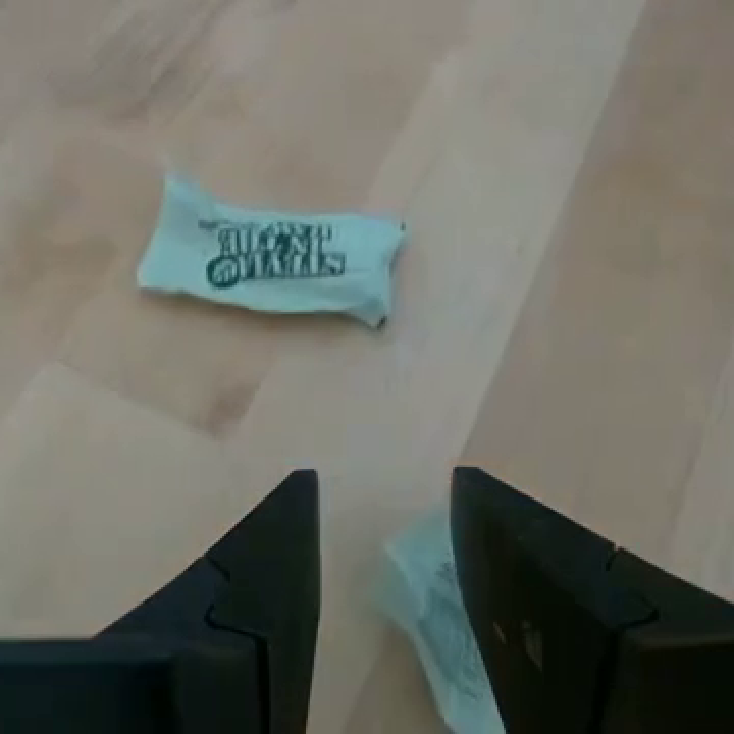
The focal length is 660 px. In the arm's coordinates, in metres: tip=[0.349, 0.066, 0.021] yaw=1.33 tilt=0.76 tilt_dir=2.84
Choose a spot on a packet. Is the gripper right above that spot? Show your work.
Packet: at (421, 600)
Spot straight below the gripper: (361, 521)
Gap right in the image ≈ 0.011 m
Gap up in the image ≈ -0.016 m
Image right, in the arm's axes = (cos(yaw), sin(yaw)) = (cos(1.33), sin(1.33)) = (0.238, 0.971)
Image up, in the arm's axes = (-sin(yaw), cos(yaw)) = (-0.971, 0.238)
Move = gap right × image right + gap up × image up = 0.011 × (0.238, 0.971) + (-0.016) × (-0.971, 0.238) = (0.018, 0.007) m
New position = tip + move = (0.349, 0.066) + (0.018, 0.007) = (0.367, 0.073) m
Length of the move = √(0.018² + 0.007²) = 0.019 m
Lined up (within 0.02 m)? 0.019 < 0.02, so yes
